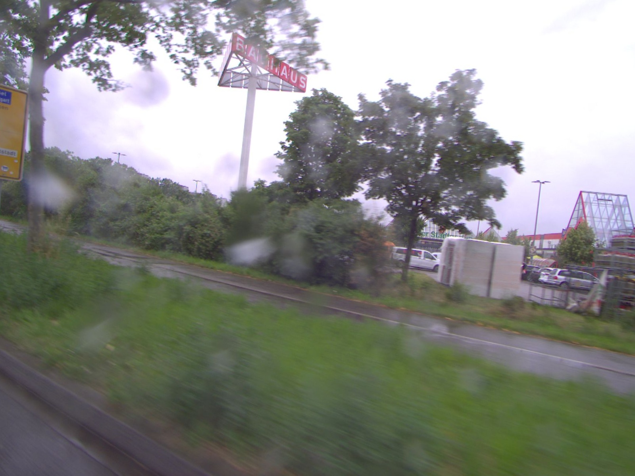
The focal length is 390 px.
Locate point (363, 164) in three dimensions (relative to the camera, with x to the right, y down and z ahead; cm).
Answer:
(176, -266, 1482)

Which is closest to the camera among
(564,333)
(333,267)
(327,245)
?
(564,333)

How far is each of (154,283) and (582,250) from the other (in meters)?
42.1

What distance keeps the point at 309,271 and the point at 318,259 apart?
1.39 metres

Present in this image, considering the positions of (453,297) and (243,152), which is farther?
(243,152)

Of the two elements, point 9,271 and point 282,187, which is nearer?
point 9,271

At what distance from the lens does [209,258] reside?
51.9 feet

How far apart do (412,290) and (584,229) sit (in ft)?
121

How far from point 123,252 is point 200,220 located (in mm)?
3433

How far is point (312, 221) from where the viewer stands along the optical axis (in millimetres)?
12982

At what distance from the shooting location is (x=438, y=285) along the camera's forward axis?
779 inches

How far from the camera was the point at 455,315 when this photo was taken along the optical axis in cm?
931

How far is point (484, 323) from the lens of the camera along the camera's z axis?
8822mm

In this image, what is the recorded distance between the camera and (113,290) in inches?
214

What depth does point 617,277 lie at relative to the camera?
523 inches

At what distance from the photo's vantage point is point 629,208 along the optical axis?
6357 cm

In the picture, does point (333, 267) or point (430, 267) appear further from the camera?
point (430, 267)

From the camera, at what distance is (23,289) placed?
484 centimetres

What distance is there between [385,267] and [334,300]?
2.73 meters

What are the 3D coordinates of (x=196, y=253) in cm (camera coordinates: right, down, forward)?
(-479, 59, 1580)

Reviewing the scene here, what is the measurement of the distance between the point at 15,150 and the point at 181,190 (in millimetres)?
50519

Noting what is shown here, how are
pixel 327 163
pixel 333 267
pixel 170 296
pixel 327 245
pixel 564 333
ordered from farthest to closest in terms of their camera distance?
1. pixel 327 163
2. pixel 333 267
3. pixel 327 245
4. pixel 564 333
5. pixel 170 296

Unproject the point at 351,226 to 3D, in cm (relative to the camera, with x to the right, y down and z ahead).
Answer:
(105, -35, 1199)
